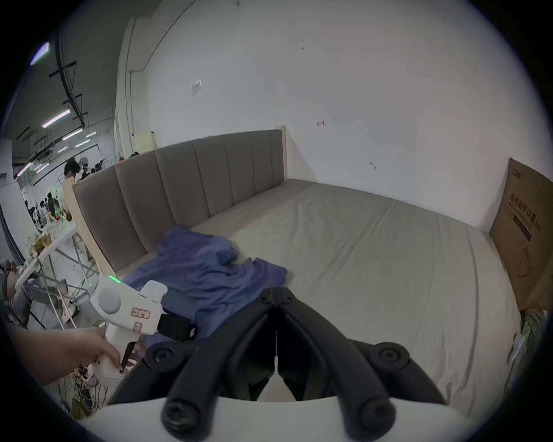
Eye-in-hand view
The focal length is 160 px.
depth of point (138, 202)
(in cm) Approx. 43.4 centimeters
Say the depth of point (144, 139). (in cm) Approx. 245.5 centimeters
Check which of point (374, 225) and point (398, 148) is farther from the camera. Point (398, 148)
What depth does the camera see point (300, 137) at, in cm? Approx. 97.6 centimeters
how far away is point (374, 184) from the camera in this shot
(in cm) Approx. 82.8 centimeters
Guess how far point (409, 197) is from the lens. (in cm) Approx. 72.0 centimeters
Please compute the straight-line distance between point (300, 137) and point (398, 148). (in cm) Approx. 60.8 centimeters
